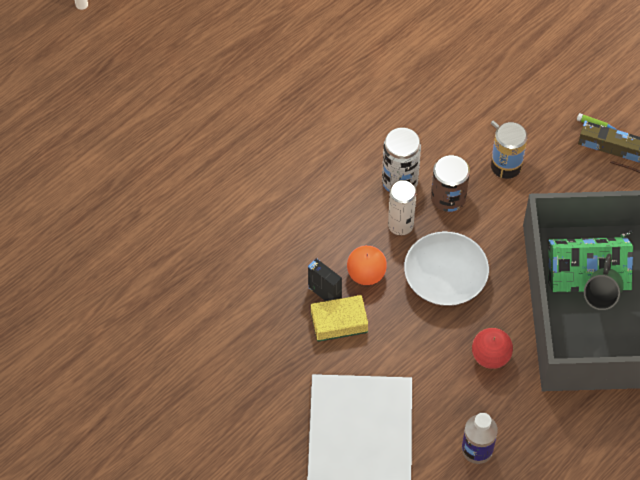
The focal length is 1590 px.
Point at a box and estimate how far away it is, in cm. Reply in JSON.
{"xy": [585, 260], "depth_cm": 314.9}
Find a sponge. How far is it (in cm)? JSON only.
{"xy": [339, 318], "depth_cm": 314.5}
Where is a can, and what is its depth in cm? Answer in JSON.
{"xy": [450, 183], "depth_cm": 322.3}
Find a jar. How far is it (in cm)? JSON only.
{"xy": [401, 157], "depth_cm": 321.5}
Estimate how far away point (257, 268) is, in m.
3.250
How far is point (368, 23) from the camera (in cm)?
357.1
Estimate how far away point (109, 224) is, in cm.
330.6
